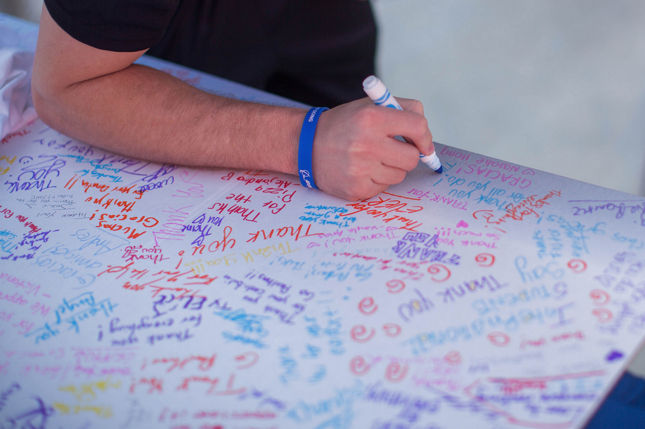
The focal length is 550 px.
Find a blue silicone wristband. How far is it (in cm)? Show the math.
Location: (307, 147)
Edge pixels: (303, 186), (312, 107)
Size in pixels = √((312 − 303)² + (186 − 107)²) = 80 px
Actual size ≈ 7.6 cm
Distance from the camera = focal length × actual size ÷ size in pixels = 550 × 7.6 ÷ 80 = 52.2 cm
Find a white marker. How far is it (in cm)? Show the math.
Location: (391, 102)
Edge pixels: (367, 78), (441, 172)
Size in pixels = √((441 − 367)² + (172 − 78)²) = 120 px
Actual size ≈ 10.6 cm
Distance from the camera = focal length × actual size ÷ size in pixels = 550 × 10.6 ÷ 120 = 48.6 cm
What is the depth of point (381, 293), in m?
0.422
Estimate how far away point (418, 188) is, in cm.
52.2
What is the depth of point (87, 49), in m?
0.522
